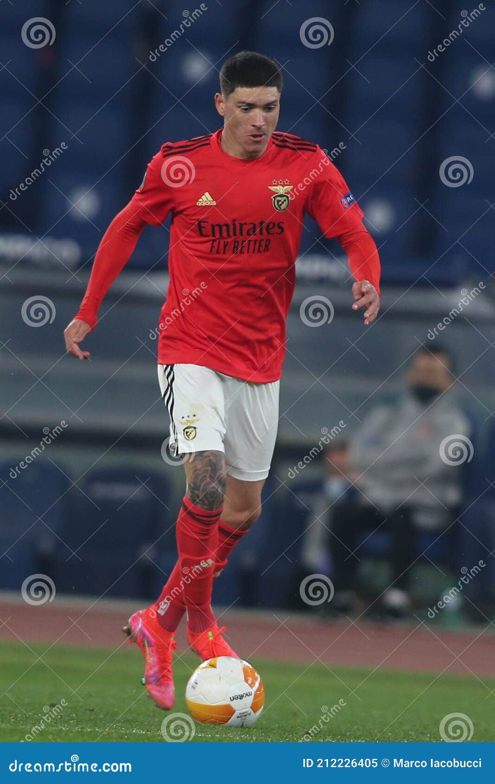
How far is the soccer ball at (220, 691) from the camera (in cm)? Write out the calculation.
Opposite edges: (184, 693), (265, 692)
Actual size: about 30.7 cm
Size in pixels = sqrt((265 - 184)^2 + (693 - 692)^2) = 81 px
Focal length: about 2290 px
Distance from the camera = focal length * actual size / size in pixels = 2290 * 30.7 / 81 = 867.9 cm
